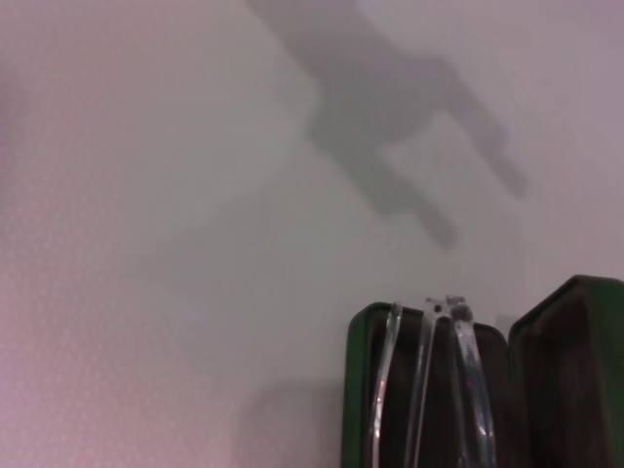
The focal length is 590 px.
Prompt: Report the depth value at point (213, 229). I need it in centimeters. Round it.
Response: approx. 23 centimeters

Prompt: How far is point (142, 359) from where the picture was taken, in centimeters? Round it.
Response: approx. 20 centimeters

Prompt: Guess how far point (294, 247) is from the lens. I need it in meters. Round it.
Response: approx. 0.24 meters

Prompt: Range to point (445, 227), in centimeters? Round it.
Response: approx. 28 centimeters

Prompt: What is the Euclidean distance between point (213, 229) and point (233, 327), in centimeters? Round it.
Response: approx. 4 centimeters

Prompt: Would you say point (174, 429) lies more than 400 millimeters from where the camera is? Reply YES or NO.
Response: NO

